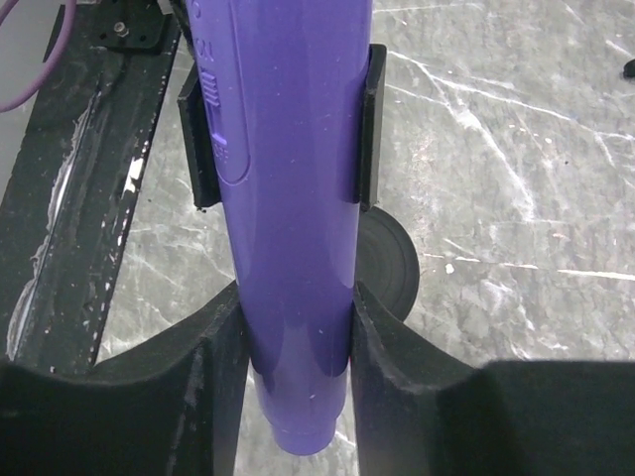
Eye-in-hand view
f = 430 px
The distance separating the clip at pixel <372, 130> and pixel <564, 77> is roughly 13.2 inches.
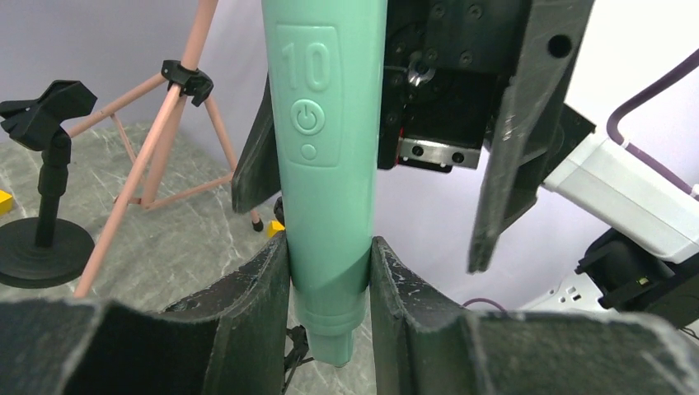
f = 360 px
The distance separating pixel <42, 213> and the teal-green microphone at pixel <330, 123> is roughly 18.8 inches.
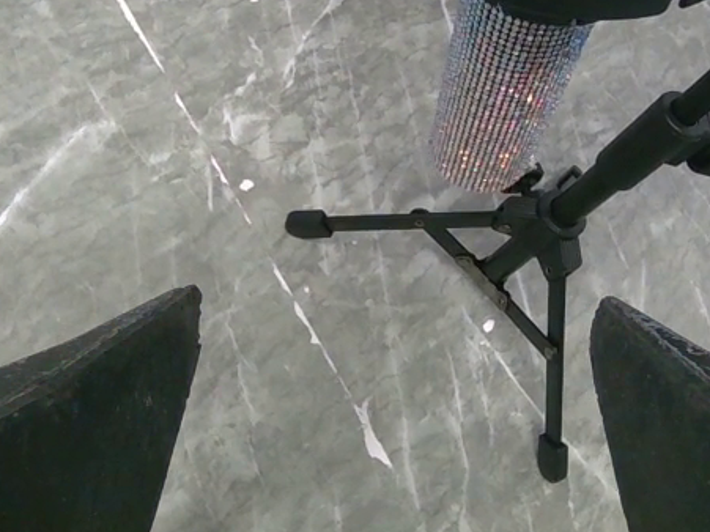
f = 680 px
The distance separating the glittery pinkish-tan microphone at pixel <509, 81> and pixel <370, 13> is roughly 9.6 inches.
